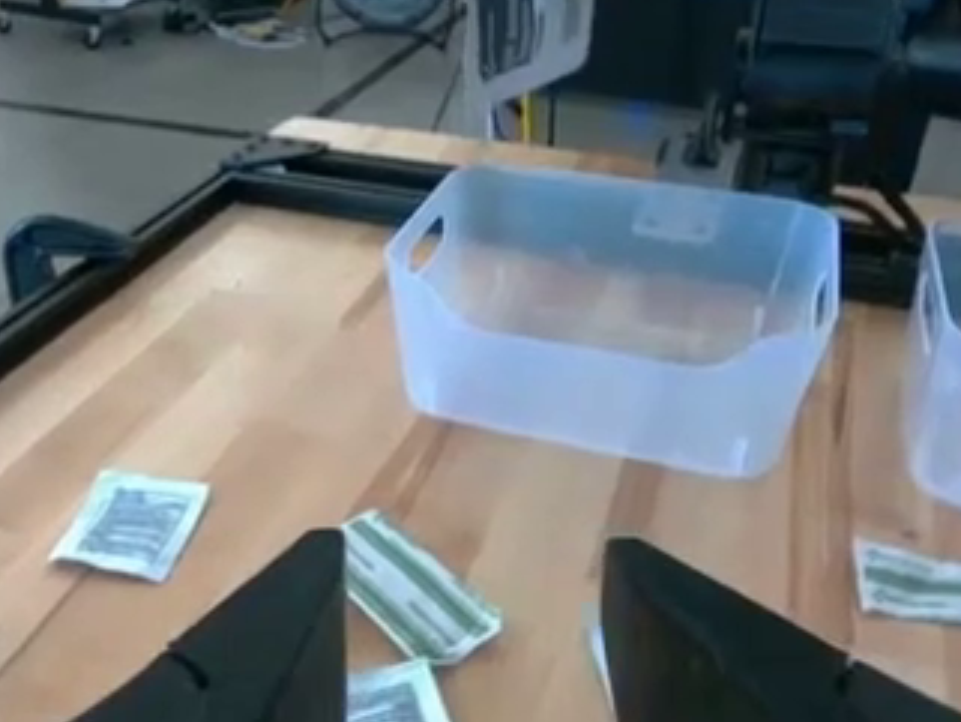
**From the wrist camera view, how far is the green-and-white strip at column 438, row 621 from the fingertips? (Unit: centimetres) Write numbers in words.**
Twenty-six centimetres.

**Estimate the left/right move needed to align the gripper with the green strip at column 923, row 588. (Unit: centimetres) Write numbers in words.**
Twenty centimetres to the right.

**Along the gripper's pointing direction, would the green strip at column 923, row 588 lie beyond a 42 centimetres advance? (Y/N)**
N.

